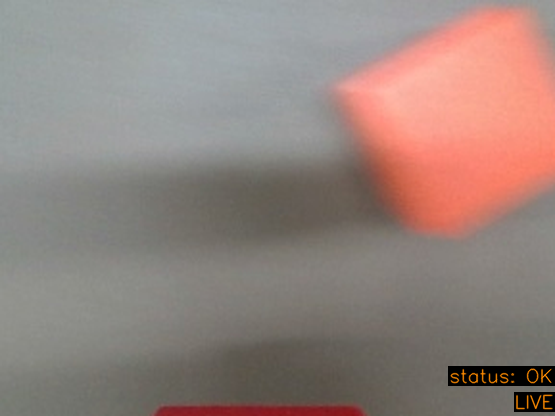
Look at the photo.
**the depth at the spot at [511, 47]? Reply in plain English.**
It's about 21.6 cm away.

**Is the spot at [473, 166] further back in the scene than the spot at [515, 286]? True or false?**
False

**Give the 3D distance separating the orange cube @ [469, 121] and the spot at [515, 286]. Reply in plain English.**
It comes to 7.3 cm.

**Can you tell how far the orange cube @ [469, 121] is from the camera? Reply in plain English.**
Its depth is about 21.6 cm.

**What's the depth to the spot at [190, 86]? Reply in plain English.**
Approximately 24.5 cm.

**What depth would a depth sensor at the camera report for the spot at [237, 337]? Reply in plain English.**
I'd estimate 25.9 cm.

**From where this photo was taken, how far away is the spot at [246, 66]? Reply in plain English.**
About 24.4 cm.

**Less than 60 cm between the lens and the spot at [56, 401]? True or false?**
True

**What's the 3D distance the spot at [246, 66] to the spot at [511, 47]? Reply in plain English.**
8.4 cm

